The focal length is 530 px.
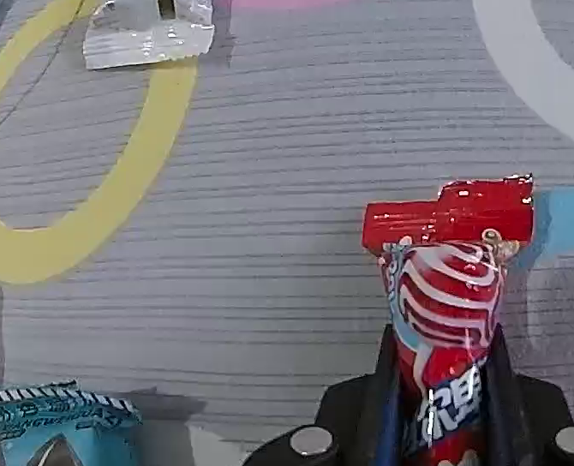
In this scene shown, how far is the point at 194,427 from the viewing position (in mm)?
126

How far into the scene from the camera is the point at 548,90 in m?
0.121

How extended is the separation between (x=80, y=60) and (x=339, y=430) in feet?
0.461

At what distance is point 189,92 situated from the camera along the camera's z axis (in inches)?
5.79

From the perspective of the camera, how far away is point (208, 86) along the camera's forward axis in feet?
0.478

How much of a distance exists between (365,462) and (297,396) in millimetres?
44

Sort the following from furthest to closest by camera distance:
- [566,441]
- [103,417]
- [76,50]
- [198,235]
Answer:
[76,50]
[198,235]
[103,417]
[566,441]

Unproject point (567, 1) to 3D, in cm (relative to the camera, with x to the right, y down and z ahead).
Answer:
(7.7, -6.8, 12.5)

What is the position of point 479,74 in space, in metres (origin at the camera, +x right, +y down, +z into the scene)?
(0.049, -0.042, 0.127)

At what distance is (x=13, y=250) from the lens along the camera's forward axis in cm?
15.2

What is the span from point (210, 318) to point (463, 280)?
0.209ft

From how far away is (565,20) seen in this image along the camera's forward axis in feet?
0.406

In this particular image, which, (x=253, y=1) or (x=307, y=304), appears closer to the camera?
(x=307, y=304)

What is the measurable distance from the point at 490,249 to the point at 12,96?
16.4cm

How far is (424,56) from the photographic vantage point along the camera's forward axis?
0.432 feet

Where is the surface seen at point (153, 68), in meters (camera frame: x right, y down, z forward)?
(-0.043, -0.048, 0.152)

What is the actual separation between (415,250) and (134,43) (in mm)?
107

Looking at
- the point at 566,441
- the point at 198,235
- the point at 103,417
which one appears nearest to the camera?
the point at 566,441

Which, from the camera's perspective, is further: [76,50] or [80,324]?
[76,50]

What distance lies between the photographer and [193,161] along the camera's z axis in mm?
142

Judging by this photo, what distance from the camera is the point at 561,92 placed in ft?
0.394

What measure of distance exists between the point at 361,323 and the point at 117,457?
68 millimetres

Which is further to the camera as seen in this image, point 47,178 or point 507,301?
point 47,178
